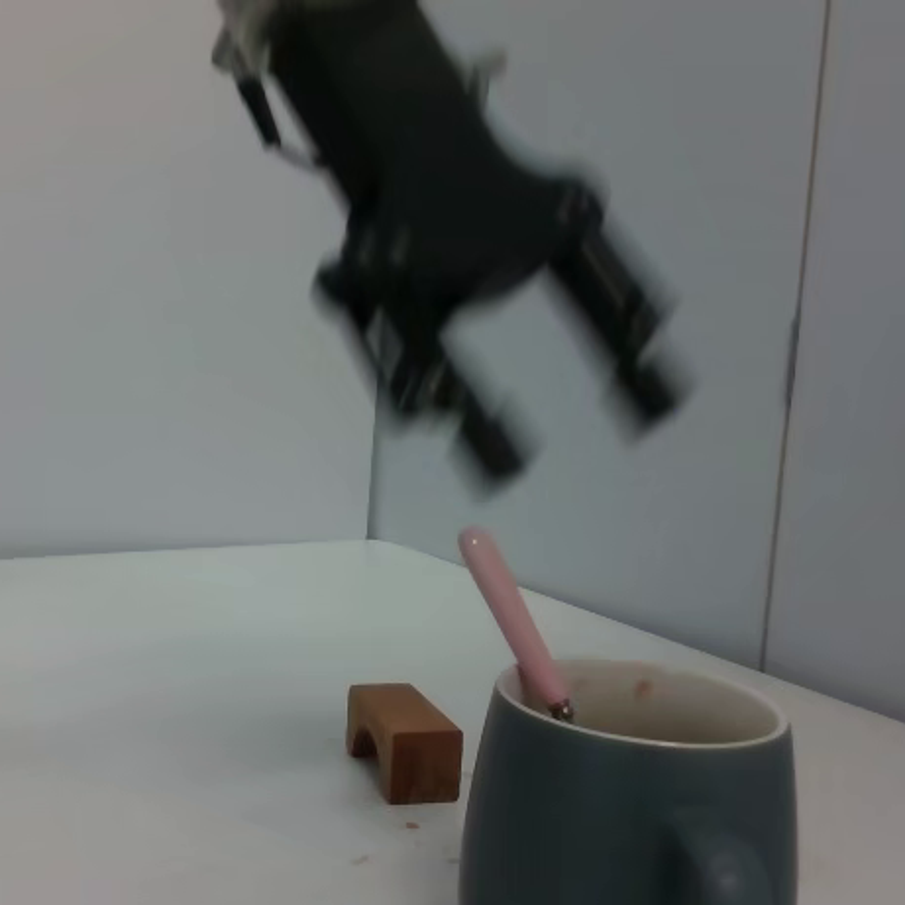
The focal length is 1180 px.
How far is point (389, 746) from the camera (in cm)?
46.1
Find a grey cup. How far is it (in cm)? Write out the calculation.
Position in the image: (629, 821)
Endpoints: (470, 801), (794, 801)
Size in the image = 794 - 470 = 324 px
Actual size ≈ 8.2 cm
Depth = focal length * actual size / size in the image = 1180 * 8.2 / 324 = 29.9 cm
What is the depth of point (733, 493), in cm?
70.1
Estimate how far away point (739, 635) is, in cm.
70.1
